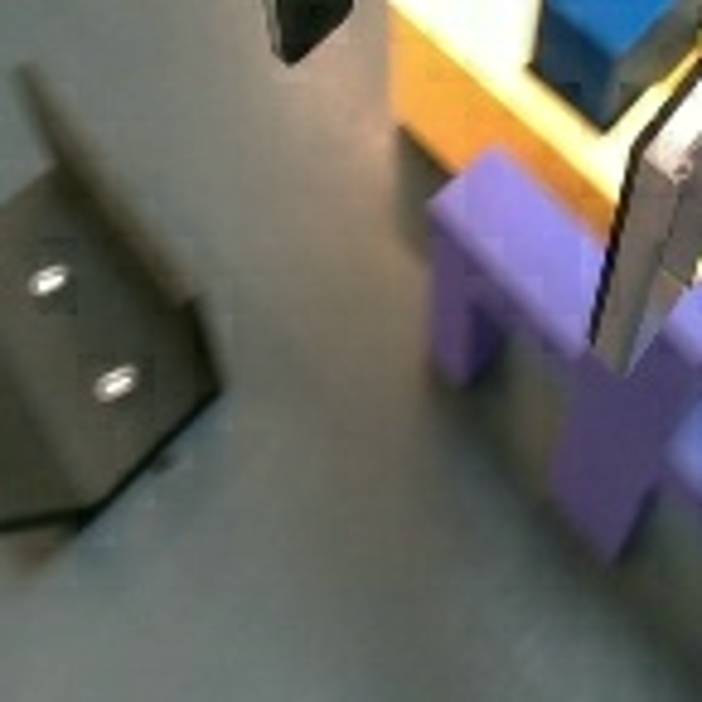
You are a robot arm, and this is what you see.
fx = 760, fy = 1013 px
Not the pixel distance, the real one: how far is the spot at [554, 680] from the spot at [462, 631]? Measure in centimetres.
3.2
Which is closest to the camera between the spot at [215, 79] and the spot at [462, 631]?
spot at [462, 631]
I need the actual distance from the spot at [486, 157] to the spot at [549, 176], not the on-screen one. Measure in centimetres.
4.1
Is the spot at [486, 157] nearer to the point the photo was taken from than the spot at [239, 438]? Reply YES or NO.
YES
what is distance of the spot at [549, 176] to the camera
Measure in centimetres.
27.9
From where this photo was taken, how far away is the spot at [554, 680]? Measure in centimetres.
24.6
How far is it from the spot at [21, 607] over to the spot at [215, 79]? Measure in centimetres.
19.9
